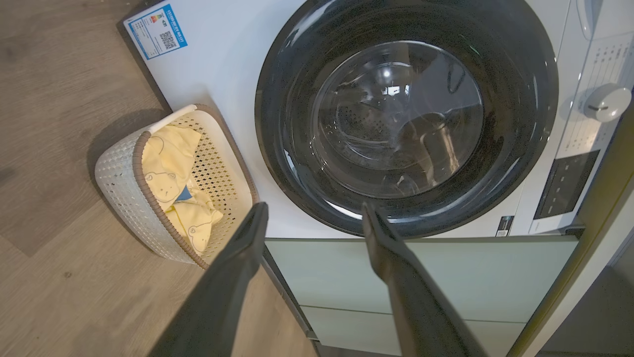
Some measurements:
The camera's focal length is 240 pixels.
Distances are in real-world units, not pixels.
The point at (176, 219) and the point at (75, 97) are 272mm apart.
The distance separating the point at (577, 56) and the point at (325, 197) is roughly 463mm.
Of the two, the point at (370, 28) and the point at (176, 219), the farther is the point at (176, 219).
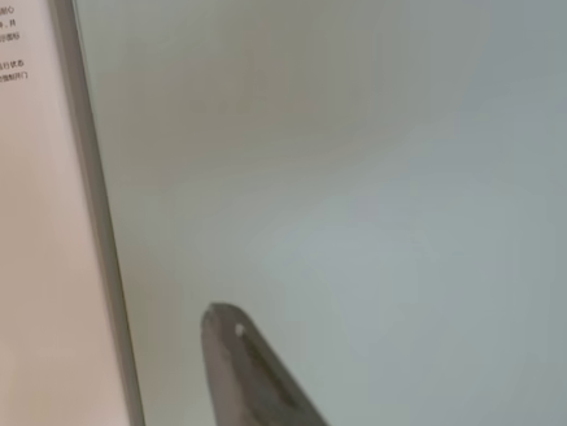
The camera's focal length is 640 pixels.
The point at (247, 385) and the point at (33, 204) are 307mm apart.
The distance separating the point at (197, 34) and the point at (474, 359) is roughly 266mm.
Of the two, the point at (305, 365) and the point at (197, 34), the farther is the point at (305, 365).
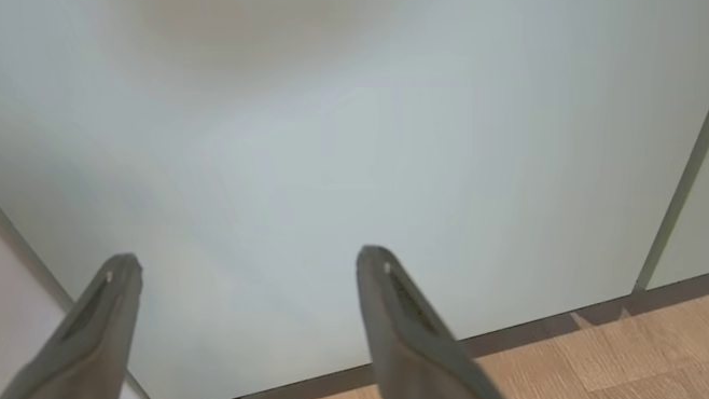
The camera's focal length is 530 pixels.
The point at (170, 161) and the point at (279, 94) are 67mm apart.
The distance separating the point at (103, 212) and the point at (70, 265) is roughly 48mm.
